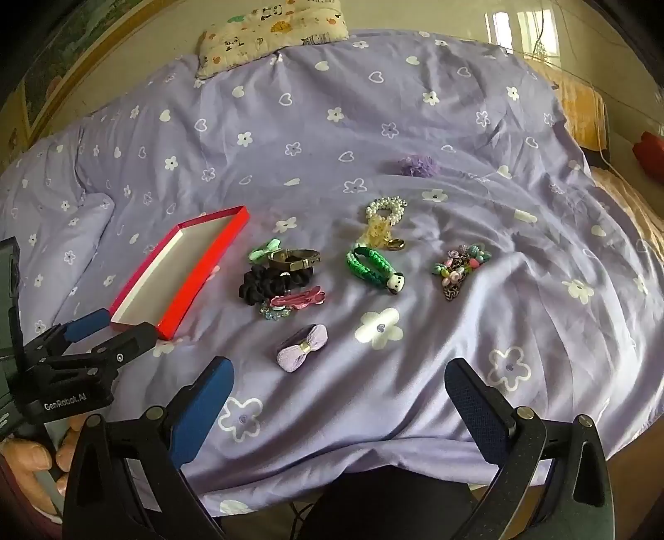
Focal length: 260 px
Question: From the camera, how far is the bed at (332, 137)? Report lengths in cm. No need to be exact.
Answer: About 56 cm

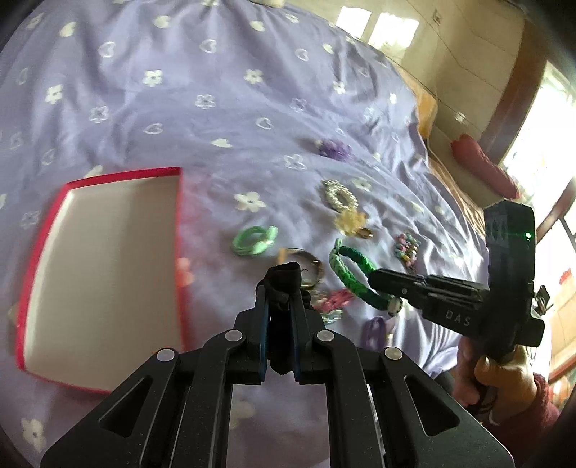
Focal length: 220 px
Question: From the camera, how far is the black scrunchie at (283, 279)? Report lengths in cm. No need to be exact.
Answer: About 12 cm

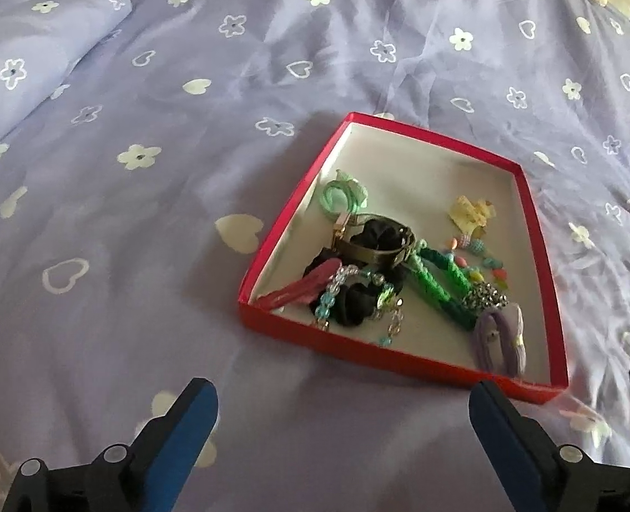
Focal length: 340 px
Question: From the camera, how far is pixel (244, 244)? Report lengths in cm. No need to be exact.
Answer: About 24 cm

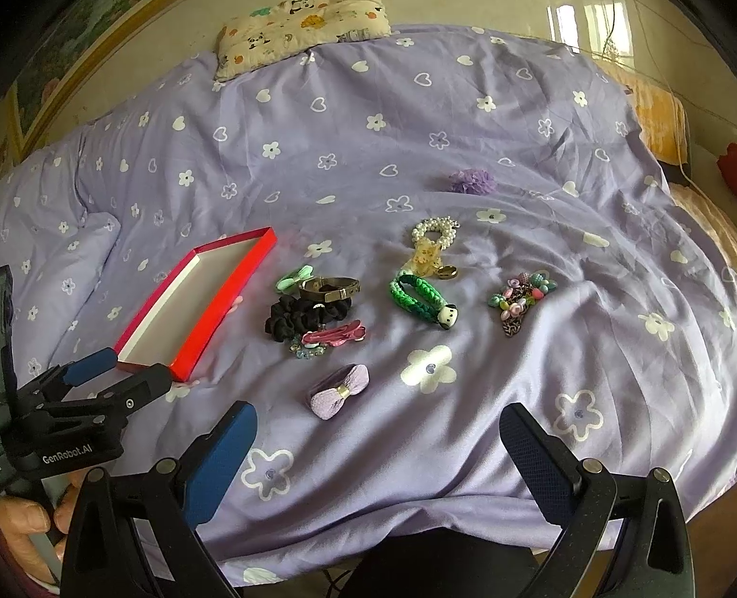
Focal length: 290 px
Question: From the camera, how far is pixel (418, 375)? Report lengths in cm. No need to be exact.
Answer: About 21 cm

